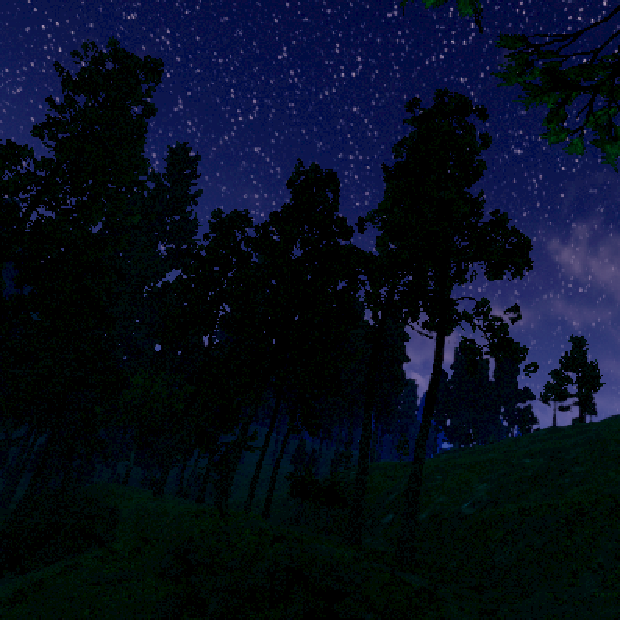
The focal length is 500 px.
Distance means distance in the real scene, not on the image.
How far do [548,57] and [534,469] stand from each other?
151ft

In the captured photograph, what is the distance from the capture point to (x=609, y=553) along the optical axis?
84.7 ft

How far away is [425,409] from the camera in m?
35.9

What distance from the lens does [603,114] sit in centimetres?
265

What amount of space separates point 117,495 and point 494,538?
3367 centimetres

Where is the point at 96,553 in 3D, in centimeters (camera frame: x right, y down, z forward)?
(-1327, 1510, 3488)

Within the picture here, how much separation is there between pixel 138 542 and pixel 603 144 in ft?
124

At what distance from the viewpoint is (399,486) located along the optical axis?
4893 cm

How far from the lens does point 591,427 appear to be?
55.2 metres

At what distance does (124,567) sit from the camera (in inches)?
1271

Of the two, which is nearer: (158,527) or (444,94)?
(158,527)

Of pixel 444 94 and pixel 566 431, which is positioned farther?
pixel 566 431

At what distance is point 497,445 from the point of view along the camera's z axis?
62.3 metres

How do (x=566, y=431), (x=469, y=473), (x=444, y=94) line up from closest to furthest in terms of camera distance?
1. (x=444, y=94)
2. (x=469, y=473)
3. (x=566, y=431)

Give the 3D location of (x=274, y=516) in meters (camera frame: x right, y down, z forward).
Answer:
(-3.35, 21.01, 55.27)

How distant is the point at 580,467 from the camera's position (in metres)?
40.1

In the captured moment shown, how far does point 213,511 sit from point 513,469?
1015 inches

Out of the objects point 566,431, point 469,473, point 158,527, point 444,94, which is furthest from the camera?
point 566,431

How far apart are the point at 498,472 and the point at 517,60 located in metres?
47.8

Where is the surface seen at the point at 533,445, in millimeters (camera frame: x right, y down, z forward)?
(23171, 13682, 51436)

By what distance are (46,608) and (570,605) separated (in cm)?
2715

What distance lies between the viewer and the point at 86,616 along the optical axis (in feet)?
95.7
